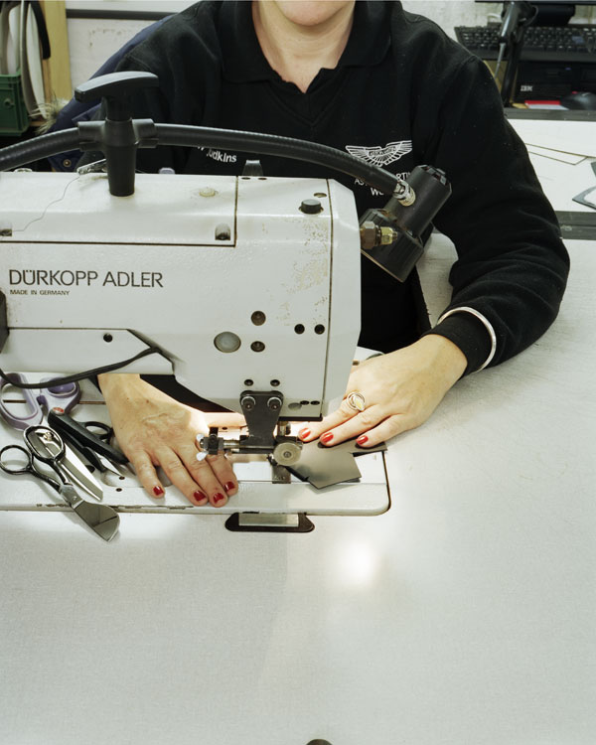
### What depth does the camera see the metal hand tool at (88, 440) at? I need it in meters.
About 1.281 m from the camera.

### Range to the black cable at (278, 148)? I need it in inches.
Somewhere near 43.4 in.

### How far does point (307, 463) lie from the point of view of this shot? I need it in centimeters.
Somewhere near 128.7 cm.

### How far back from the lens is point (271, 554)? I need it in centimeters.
119.1 cm or so.

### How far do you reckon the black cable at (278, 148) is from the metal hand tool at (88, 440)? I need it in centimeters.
About 39.9 cm apart.

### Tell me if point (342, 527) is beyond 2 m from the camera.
No.

